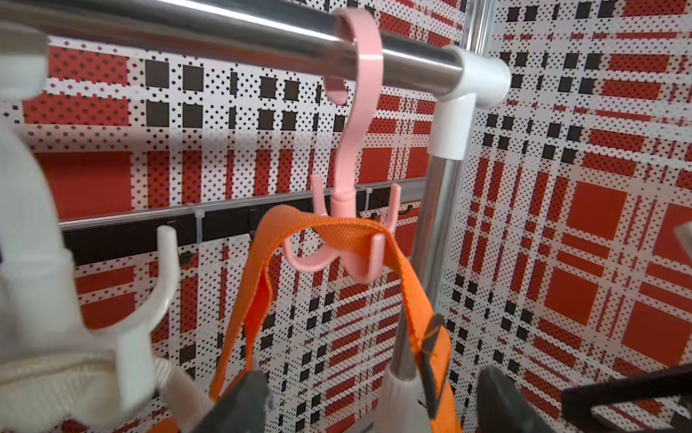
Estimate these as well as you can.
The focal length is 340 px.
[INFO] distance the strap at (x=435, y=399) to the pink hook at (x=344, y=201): 90 mm.
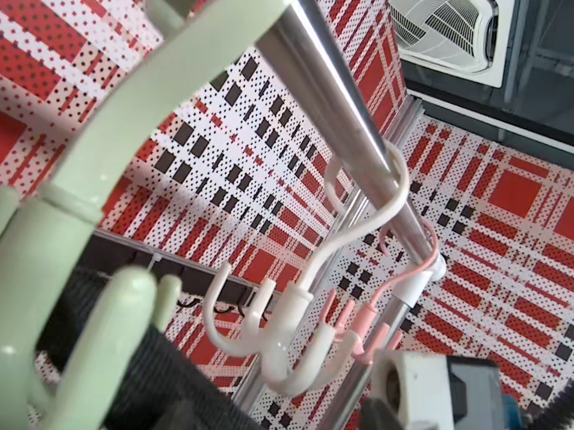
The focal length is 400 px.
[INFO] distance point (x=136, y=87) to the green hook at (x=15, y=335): 55 mm.
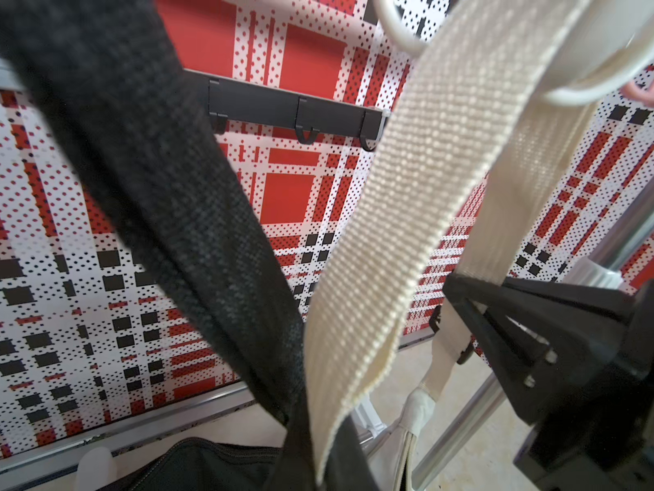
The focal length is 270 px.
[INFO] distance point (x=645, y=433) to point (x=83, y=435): 595 mm.
